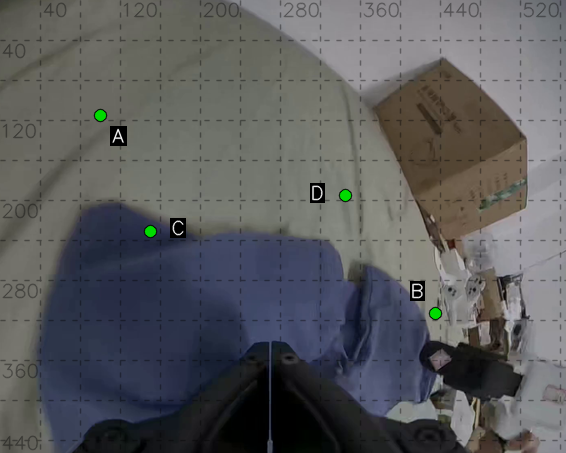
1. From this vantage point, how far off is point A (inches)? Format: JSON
{"value_in": 5.4}
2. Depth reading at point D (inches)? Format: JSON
{"value_in": 13.2}
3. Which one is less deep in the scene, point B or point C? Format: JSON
{"value": "point C"}
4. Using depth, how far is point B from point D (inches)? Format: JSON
{"value_in": 15.8}
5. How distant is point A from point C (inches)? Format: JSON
{"value_in": 4.7}
